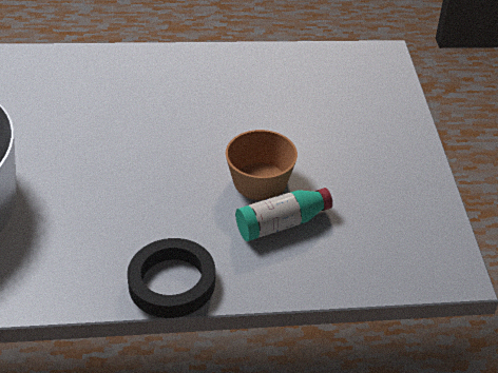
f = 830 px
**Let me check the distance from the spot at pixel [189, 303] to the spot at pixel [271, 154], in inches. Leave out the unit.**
11.5

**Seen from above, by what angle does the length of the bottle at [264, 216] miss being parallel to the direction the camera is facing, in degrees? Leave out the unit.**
65

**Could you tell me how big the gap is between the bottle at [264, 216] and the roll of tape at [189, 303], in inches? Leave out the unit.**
2.3

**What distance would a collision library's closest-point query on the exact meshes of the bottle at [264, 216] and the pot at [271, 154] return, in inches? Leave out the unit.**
0.8

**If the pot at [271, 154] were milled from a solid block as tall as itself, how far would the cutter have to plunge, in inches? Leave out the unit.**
2.1

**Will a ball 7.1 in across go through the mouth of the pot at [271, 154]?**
no

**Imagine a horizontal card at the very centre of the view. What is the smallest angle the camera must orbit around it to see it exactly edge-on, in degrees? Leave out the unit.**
45

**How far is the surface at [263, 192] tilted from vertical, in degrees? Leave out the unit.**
13

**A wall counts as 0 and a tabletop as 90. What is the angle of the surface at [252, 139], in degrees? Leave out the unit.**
12

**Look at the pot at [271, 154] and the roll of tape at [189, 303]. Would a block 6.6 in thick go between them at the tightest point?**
no

